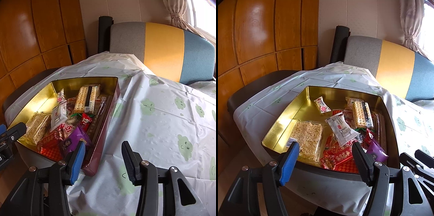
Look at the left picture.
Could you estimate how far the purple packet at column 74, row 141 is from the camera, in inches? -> Roughly 6.2 in.
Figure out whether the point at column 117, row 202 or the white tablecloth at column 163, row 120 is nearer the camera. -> Going with the point at column 117, row 202.
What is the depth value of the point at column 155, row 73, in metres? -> About 0.871 m from the camera.
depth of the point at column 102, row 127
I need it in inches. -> 6.4 in or so.
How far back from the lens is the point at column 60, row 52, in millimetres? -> Around 976 mm.
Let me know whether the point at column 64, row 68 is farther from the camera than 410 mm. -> Yes
